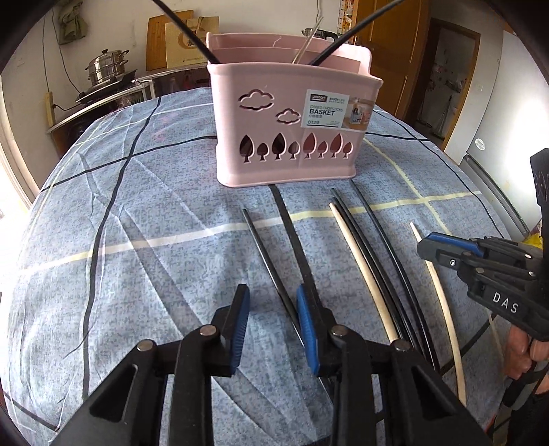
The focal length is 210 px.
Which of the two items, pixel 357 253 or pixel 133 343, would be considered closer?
pixel 133 343

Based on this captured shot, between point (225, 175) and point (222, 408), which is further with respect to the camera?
point (225, 175)

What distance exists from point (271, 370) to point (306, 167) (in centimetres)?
16.8

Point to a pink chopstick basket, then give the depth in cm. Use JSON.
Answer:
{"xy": [285, 134], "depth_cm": 15.8}

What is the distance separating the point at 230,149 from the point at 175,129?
0.17 m

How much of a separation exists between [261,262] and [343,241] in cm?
6.4

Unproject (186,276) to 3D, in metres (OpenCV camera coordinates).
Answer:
(-0.056, 0.026, 0.129)

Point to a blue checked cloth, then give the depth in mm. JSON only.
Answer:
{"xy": [137, 240], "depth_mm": 142}

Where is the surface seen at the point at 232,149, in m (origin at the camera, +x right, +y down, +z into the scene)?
(-0.032, -0.071, 0.161)

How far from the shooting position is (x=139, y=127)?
0.28 meters

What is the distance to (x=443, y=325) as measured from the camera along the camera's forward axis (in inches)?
4.36

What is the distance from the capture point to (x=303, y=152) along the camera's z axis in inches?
6.97

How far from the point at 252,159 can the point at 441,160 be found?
34.4 cm

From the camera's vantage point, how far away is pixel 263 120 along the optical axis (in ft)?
0.48

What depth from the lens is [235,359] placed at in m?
0.07

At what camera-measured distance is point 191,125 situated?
0.27 m

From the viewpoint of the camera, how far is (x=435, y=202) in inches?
7.62

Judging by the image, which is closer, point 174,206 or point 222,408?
point 222,408

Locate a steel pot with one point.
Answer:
(106, 67)

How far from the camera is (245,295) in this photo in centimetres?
10.9
